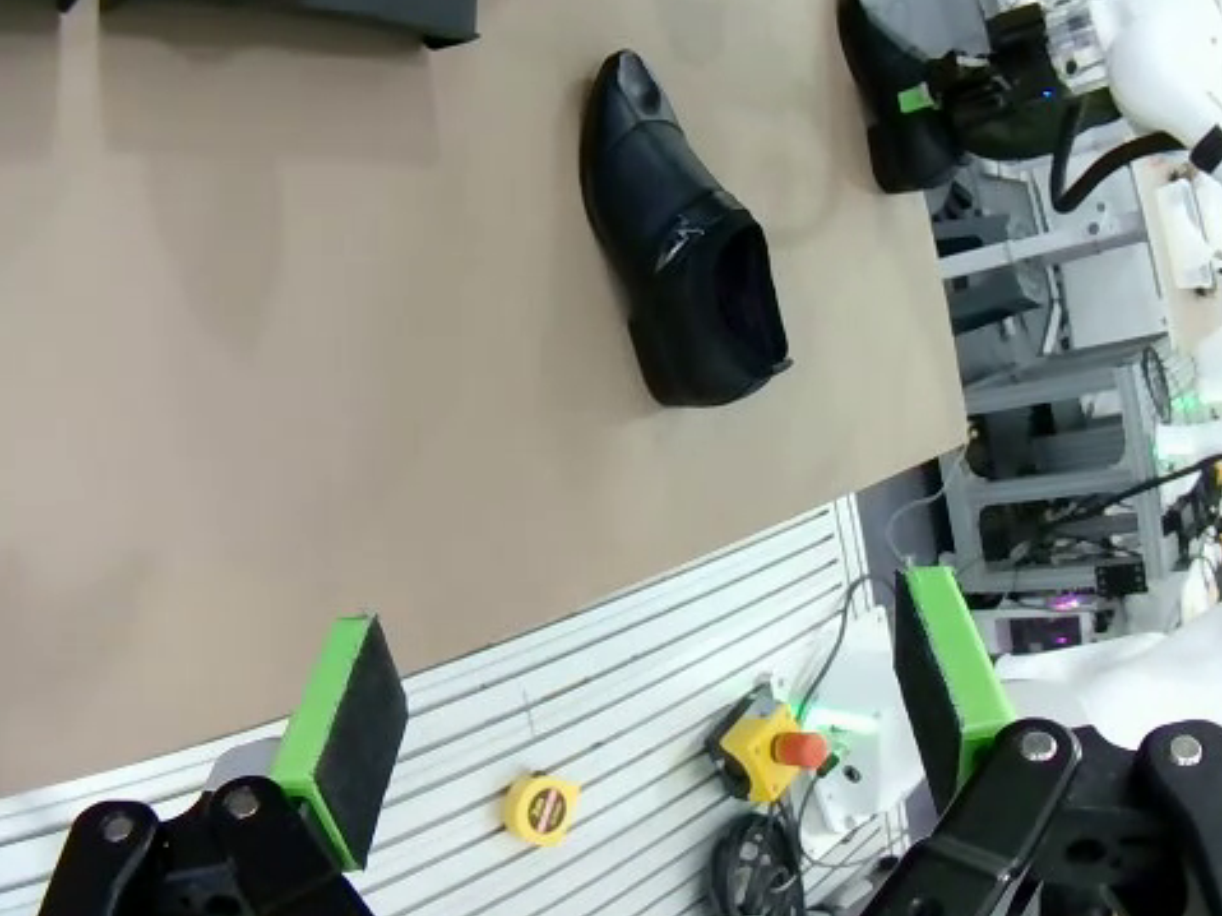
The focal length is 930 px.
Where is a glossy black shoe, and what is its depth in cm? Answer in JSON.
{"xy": [687, 253], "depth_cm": 61.9}
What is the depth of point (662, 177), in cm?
63.7
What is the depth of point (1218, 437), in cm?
245.6
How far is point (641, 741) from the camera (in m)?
0.798
